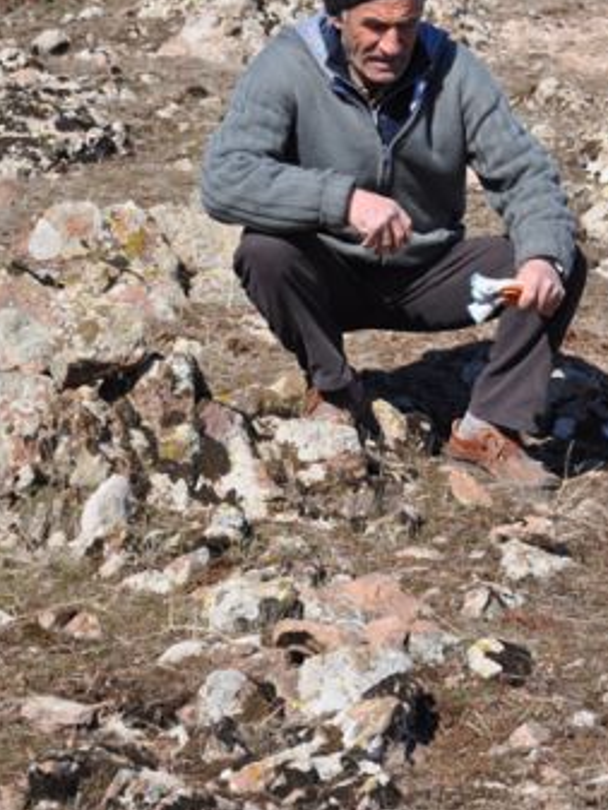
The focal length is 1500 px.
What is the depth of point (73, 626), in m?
4.680
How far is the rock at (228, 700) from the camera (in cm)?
411.7
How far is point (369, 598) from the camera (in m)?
4.812
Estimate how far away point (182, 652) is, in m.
4.473
